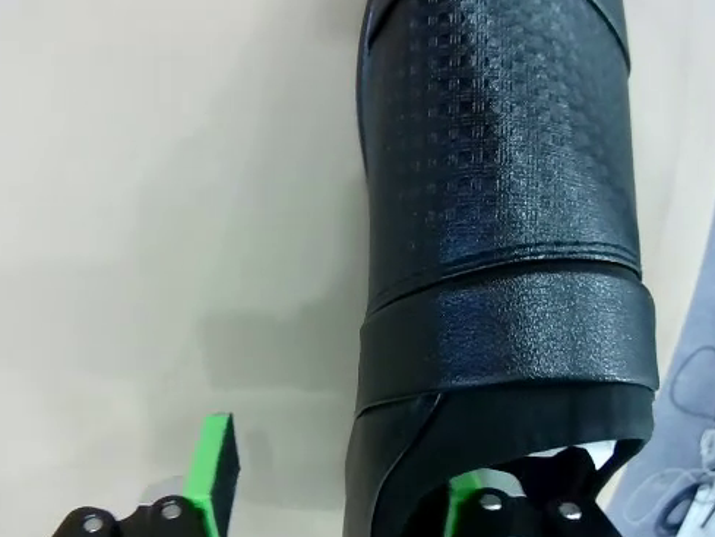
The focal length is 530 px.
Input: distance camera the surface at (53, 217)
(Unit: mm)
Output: Roughly 163mm from the viewpoint.
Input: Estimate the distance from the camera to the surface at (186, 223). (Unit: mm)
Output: It's roughly 171mm from the lens.
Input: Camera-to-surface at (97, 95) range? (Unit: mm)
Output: It's roughly 152mm from the lens.
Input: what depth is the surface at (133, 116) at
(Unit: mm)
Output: 157mm, roughly.
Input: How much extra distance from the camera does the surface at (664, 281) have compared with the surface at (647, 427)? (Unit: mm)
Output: 107mm, approximately.
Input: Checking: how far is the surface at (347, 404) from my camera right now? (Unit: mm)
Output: It's about 203mm away.
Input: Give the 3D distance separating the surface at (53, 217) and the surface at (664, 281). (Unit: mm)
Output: Close to 243mm.
